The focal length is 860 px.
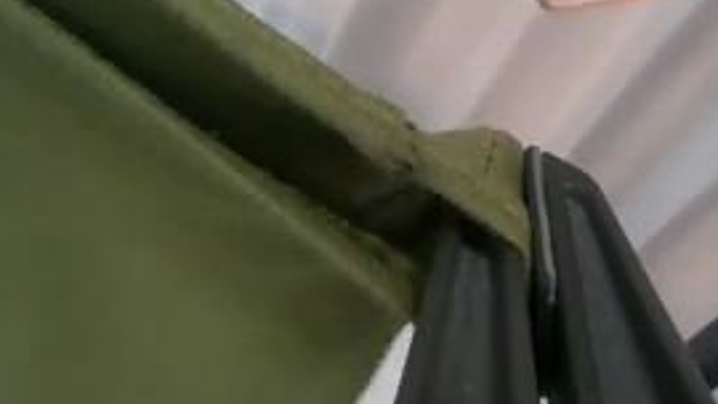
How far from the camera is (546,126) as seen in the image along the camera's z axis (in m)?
1.389

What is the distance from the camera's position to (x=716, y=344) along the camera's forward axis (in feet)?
1.860

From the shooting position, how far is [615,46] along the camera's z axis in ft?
4.092

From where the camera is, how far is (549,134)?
1382 millimetres

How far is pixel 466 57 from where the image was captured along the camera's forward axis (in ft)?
4.618

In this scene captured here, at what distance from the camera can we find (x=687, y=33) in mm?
1172

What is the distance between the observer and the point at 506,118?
4.594ft
